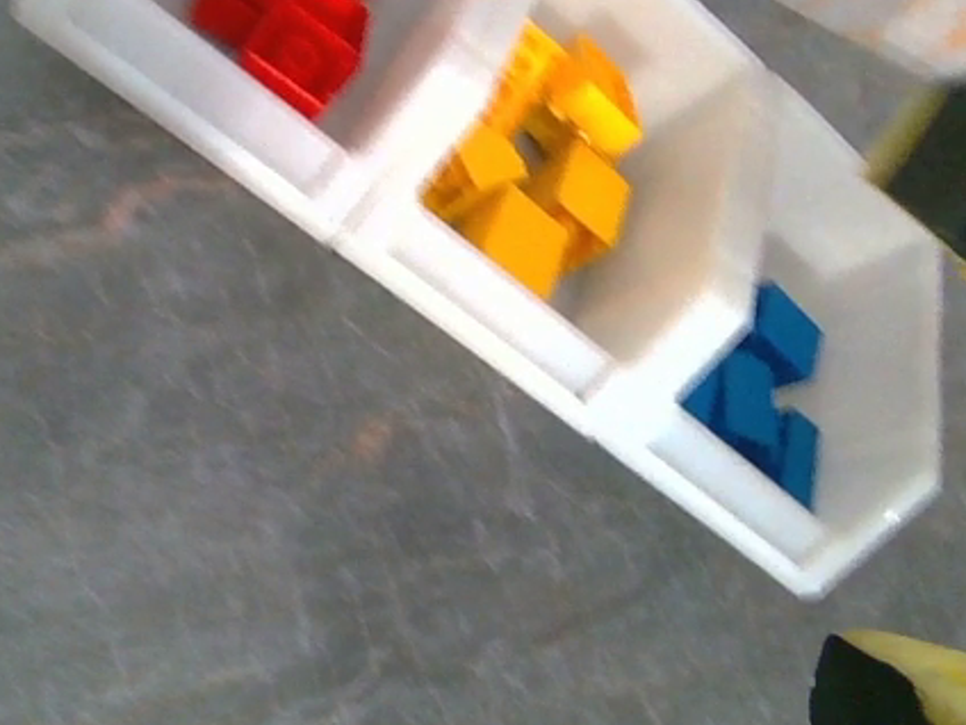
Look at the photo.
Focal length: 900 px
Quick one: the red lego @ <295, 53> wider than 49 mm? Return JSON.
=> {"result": false}
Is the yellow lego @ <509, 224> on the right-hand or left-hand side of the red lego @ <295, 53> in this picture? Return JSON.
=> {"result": "right"}
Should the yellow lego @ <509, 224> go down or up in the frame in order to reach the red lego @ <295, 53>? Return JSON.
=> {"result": "up"}
